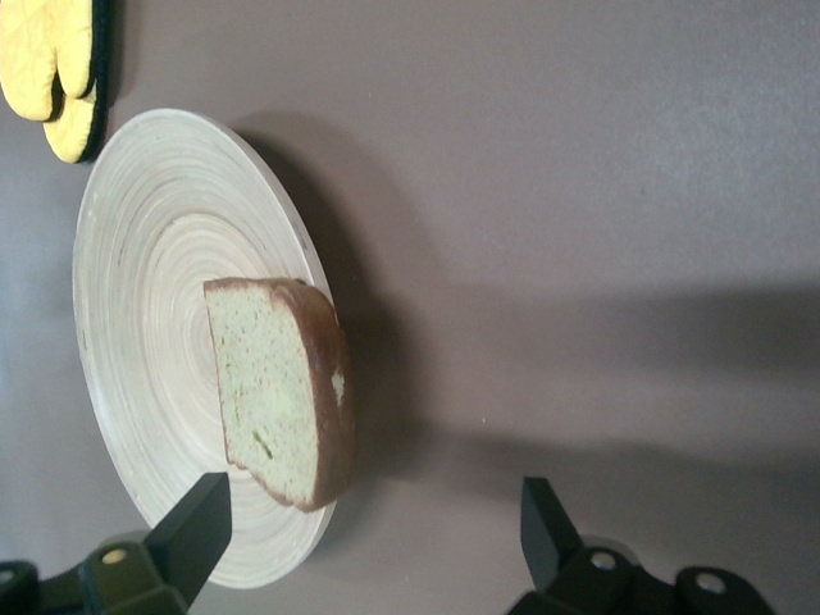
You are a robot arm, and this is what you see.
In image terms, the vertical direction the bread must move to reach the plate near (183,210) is up.
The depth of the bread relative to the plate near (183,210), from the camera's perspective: closer.
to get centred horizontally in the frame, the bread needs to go right.
